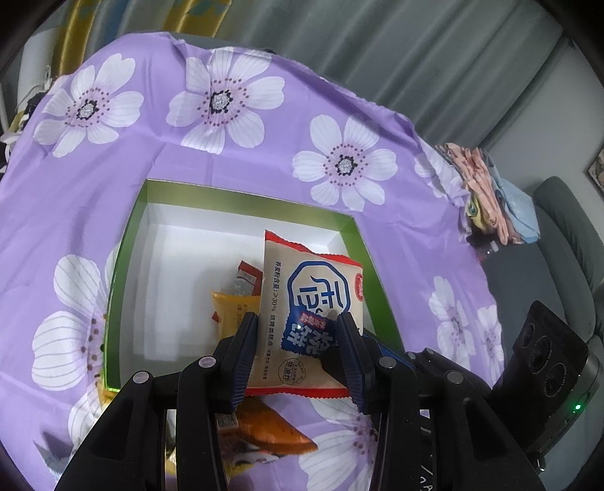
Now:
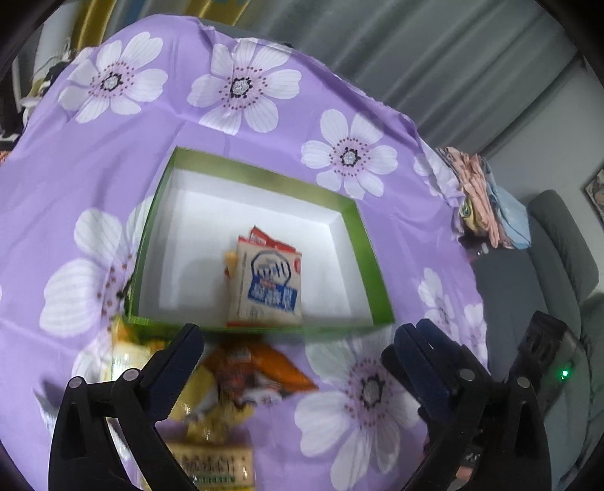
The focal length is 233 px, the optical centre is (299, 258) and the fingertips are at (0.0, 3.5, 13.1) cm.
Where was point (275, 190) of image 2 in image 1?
[263, 216]
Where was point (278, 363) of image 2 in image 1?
[270, 426]
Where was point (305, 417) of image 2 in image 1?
[310, 460]
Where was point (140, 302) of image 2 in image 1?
[121, 357]
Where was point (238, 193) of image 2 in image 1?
[222, 223]
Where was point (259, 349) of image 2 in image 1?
[248, 412]
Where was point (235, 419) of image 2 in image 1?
[232, 476]
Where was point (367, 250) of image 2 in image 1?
[369, 269]
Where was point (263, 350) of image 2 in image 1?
[253, 413]
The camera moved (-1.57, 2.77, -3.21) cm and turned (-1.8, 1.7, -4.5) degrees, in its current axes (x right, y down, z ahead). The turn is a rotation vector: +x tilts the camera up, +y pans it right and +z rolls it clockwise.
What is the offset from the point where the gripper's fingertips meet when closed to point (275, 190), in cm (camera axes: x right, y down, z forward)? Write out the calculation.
Match in image 1: (263, 216)
Lens distortion: small
With the camera's turn undone = (263, 216) rotated by (1.8, -1.7, 4.5) degrees = (259, 205)
Disparity in x = 259 − 275 = -16 px
Pixels from centre = 259 − 299 = -40 px
Depth = (focal length × move right − pixels from centre × move ahead) / disparity = (233 × (-1.57) − (-40) × (-3.21)) / (-16) = (-365.81 − 128.4) / (-16) = -494.21 / (-16) = 30.9 cm
Right of the camera ≈ -3.4 cm
Down from the camera ≈ -9.3 cm
Offset = (right, down, depth) − fingertips = (-3.4, -9.3, 30.9) − (0.0, 3.5, 13.1) = (-3.4, -12.8, 17.8) cm
If I closed now, would that point be between the fingertips? no
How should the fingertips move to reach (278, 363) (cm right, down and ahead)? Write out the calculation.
Match in image 1: (270, 426)
Lens distortion: too large to triangulate
Depth by eye ≈ 15.8 cm
Right of the camera ≈ -1.6 cm
Down from the camera ≈ 7.8 cm
Offset = (right, down, depth) − fingertips = (-1.6, 7.8, 15.8) − (0.0, 3.5, 13.1) = (-1.6, 4.3, 2.7) cm
If I closed now, would that point be between the fingertips? no
